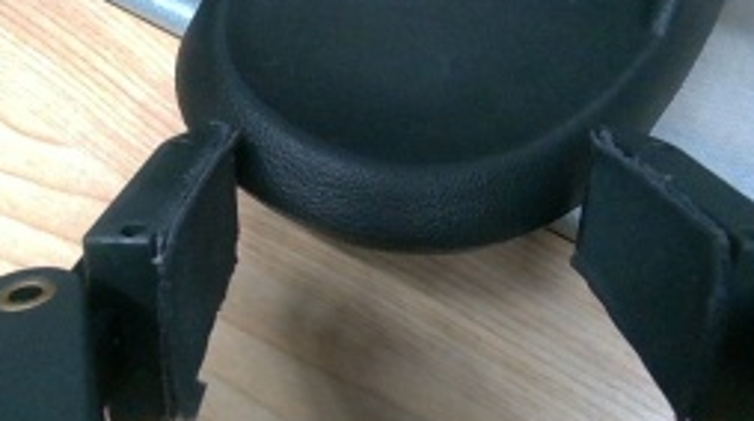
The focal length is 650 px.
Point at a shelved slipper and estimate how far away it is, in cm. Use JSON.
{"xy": [458, 13], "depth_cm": 12.8}
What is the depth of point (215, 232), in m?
0.084
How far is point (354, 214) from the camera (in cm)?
9.3
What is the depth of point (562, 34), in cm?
11.9
